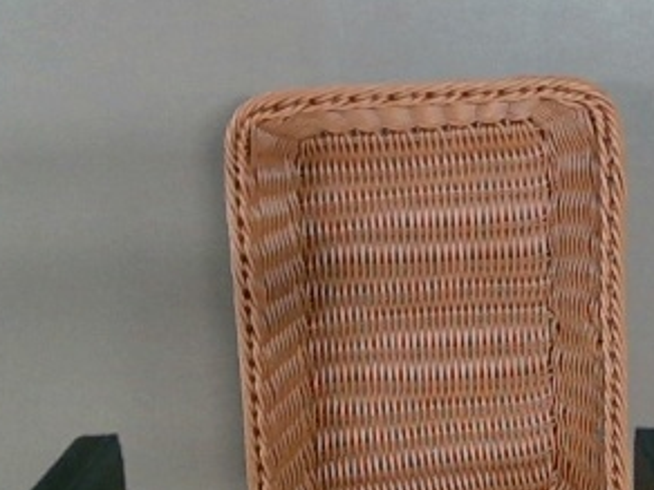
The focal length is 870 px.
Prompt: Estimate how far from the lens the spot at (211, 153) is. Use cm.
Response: 60.3

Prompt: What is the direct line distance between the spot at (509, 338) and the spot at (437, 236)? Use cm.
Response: 8.9

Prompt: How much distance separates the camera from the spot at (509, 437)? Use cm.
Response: 62.5

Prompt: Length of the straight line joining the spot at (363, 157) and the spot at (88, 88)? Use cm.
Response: 19.2

